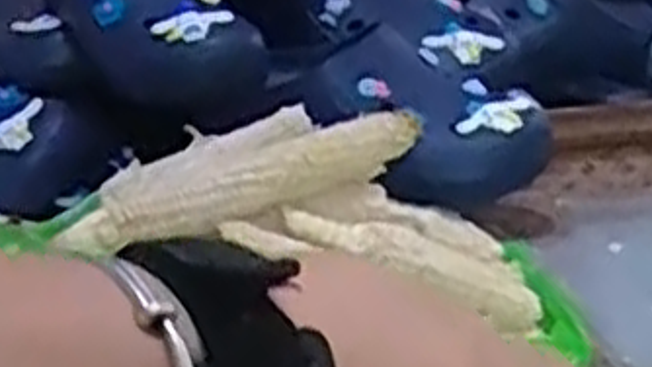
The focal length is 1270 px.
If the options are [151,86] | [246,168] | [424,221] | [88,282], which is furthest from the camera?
[151,86]

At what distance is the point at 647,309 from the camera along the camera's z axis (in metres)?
0.89

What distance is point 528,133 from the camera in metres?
0.95

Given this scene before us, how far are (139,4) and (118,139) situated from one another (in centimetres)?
10.5

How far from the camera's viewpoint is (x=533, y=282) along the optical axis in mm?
858

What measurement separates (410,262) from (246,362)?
54.0 centimetres

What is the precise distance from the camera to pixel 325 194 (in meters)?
0.79

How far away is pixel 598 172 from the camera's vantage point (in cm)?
109.1

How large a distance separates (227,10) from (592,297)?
333 mm

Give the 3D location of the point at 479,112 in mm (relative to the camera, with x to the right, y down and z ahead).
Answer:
(112, -52, 927)

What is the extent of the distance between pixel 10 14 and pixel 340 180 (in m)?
0.41

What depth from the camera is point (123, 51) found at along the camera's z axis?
950 mm

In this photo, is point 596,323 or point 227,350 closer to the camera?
point 227,350

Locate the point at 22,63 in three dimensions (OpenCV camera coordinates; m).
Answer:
(-0.240, -0.095, 0.999)

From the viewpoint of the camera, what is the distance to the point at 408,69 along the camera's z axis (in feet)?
3.21

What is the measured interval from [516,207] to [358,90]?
0.19 m

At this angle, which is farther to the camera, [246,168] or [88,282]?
[246,168]

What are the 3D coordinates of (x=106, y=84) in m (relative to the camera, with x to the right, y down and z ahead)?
(-0.167, -0.075, 0.964)

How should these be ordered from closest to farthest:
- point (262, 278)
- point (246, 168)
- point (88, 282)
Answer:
1. point (88, 282)
2. point (262, 278)
3. point (246, 168)

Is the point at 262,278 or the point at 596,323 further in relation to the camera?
the point at 596,323

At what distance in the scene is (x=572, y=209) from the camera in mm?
1049

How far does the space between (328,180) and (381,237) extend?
4.8cm

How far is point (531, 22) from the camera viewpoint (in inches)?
45.04
